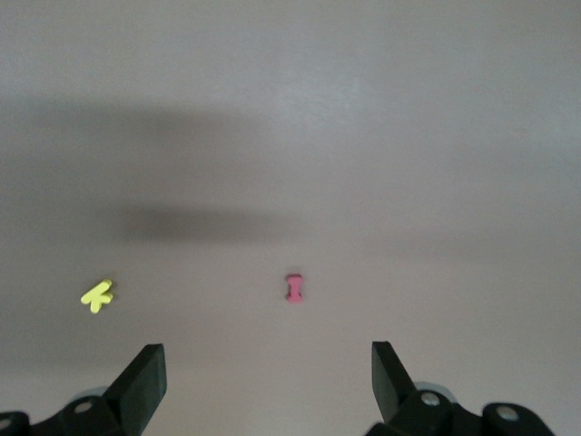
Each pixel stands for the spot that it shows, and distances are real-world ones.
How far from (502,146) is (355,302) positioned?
0.769 ft

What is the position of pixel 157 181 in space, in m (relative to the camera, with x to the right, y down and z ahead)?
(-0.130, -0.037, 0.337)

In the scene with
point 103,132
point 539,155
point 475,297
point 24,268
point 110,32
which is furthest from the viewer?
point 475,297

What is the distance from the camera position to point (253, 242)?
1.209ft

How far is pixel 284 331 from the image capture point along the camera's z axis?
405 millimetres

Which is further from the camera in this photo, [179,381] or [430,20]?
[179,381]

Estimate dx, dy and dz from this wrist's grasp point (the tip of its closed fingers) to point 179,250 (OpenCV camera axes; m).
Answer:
(-0.105, -0.028, 0.196)

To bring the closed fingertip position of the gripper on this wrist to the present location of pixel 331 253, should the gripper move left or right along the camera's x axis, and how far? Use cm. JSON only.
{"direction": "right", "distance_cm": 5.4}

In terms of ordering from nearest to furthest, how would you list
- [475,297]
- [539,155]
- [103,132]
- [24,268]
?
[103,132]
[24,268]
[539,155]
[475,297]

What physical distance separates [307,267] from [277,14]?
24.8cm

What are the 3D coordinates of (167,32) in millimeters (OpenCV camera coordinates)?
(-108, -162, 301)

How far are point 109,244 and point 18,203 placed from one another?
87 millimetres

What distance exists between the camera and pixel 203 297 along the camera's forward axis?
37.9cm

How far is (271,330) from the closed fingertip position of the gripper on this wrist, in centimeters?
24.8

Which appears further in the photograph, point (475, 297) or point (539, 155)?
point (475, 297)

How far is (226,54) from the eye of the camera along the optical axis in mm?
313

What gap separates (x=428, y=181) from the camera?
0.376m

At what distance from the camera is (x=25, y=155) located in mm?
314

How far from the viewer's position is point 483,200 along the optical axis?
39.2 cm

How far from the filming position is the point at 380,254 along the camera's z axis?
0.394 metres

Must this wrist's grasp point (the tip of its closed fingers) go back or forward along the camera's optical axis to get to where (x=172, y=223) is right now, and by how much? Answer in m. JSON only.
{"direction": "forward", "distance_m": 0.187}

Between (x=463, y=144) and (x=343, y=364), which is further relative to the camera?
(x=343, y=364)

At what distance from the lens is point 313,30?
0.317m

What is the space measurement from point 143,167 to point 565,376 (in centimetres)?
61.2

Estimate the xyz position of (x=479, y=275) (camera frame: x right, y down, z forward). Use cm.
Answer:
(22.6, 6.8, 42.1)

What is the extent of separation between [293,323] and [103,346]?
0.688 feet

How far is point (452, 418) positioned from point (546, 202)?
40.3 cm
